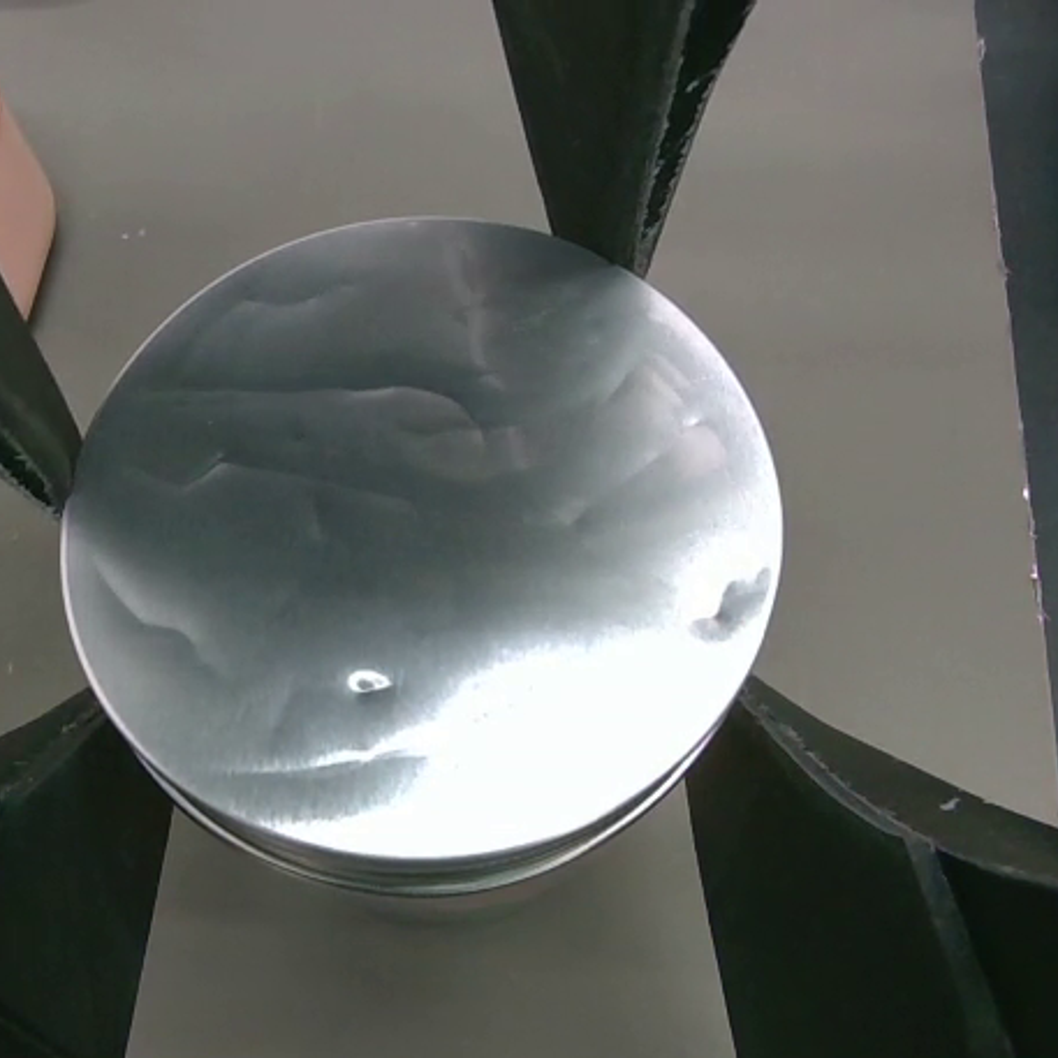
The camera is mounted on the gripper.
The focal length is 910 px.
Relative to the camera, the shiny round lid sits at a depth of 10 cm.
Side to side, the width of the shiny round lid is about 8 cm.
